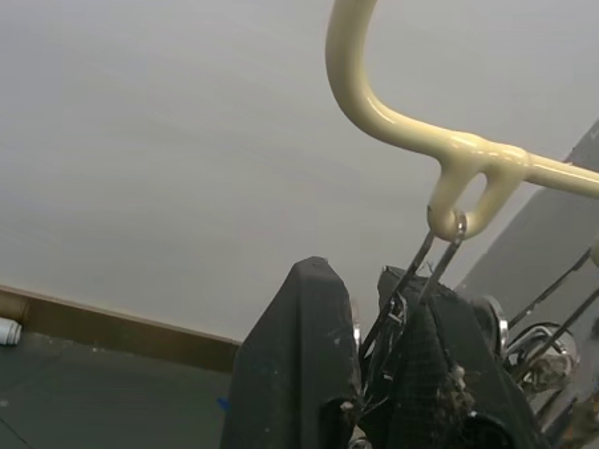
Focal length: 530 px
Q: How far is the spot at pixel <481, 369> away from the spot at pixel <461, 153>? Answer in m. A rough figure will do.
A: 0.04 m.
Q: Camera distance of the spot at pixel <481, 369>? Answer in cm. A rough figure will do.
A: 7 cm.
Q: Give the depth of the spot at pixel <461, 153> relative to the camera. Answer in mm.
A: 92 mm.
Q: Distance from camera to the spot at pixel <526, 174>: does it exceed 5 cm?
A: Yes.
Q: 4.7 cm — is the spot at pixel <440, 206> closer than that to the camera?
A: No.
